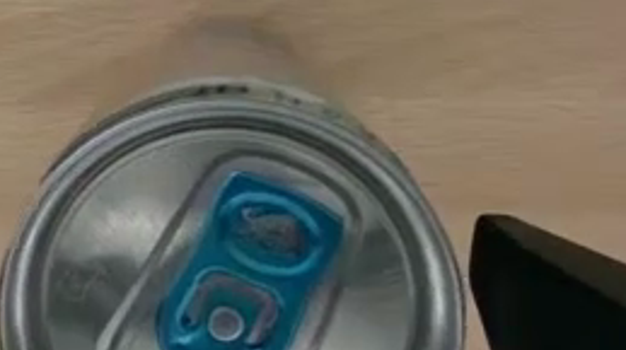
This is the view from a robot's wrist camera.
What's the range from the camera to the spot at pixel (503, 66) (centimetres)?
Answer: That's 21.6 cm.
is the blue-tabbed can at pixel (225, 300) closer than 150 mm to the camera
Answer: Yes.
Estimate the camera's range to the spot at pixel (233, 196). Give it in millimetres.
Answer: The spot at pixel (233, 196) sits about 86 mm away.
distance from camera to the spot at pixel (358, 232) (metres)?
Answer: Roughly 0.089 m from the viewpoint.
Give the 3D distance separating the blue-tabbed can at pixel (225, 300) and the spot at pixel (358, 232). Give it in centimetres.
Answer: I get 1.6 cm.
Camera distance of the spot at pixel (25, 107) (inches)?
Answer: About 7.8 in.
